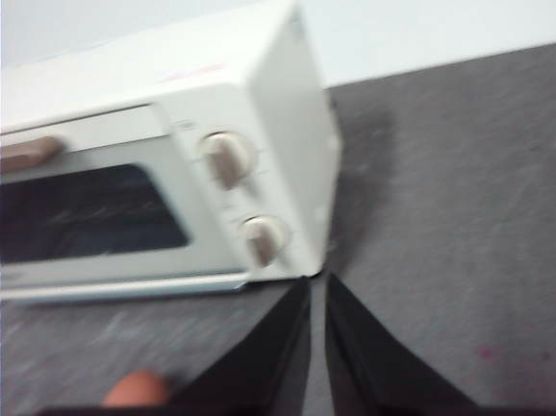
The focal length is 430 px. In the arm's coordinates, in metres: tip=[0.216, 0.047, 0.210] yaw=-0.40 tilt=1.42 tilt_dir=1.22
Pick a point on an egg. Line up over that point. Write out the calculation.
Egg: pixel (138, 390)
Going straight down, the gripper lands: below the image
Offset right in the image ≈ -0.174 m
Offset up in the image ≈ 0.097 m
Image right, in the arm's axes = (cos(yaw), sin(yaw)) = (cos(-0.40), sin(-0.40)) = (0.921, -0.389)
Image up, in the arm's axes = (-sin(yaw), cos(yaw)) = (0.389, 0.921)
Move = offset right × image right + offset up × image up = -0.174 × (0.921, -0.389) + 0.097 × (0.389, 0.921) = (-0.123, 0.157) m
Target = tip + move = (0.216, 0.047) + (-0.123, 0.157) = (0.093, 0.204) m
Length of the move = √((-0.123)² + 0.157²) = 0.199 m
Lined up to begin with (within 0.02 m)? 0.199 ≥ 0.02, so no
